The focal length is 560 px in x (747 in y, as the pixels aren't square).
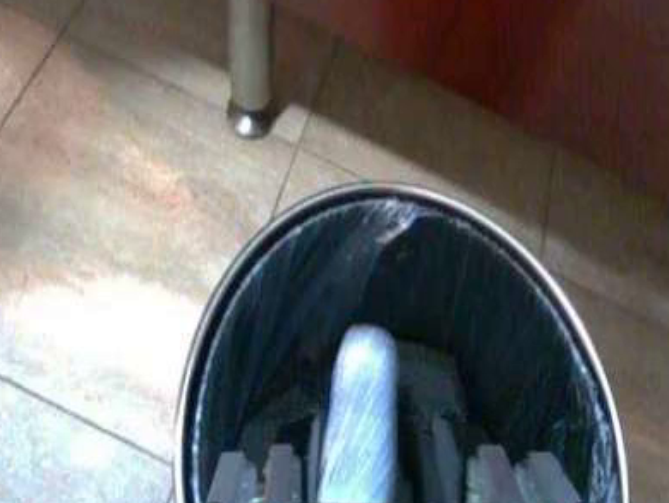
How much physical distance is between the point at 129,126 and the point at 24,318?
0.657ft

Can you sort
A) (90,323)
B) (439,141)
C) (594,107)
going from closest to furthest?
(594,107), (90,323), (439,141)

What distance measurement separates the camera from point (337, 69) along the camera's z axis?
0.735 meters

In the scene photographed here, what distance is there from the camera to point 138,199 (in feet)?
2.051

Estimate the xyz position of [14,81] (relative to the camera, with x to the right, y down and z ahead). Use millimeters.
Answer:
(-371, -148, 661)

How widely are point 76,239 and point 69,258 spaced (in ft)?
0.057

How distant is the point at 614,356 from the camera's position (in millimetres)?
638

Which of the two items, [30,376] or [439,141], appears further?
[439,141]

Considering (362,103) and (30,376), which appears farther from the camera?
(362,103)

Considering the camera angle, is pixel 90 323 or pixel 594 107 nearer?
pixel 594 107

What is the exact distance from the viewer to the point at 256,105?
0.656 metres

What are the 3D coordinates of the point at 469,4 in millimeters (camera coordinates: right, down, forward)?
(103, -141, 424)

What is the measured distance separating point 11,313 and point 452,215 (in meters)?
0.449

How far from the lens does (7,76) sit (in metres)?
0.662

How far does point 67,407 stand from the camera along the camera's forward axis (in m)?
0.530

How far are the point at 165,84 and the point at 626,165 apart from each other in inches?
20.26

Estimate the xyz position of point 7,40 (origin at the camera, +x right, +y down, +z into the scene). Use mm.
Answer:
(-391, -189, 682)

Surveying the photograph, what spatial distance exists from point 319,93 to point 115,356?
34.2cm

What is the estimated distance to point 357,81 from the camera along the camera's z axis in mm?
734

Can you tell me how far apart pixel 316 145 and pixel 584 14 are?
35.5 centimetres

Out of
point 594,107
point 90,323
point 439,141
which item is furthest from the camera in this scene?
point 439,141

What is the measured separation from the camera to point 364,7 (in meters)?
0.460

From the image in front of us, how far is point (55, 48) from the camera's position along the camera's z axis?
0.686 meters
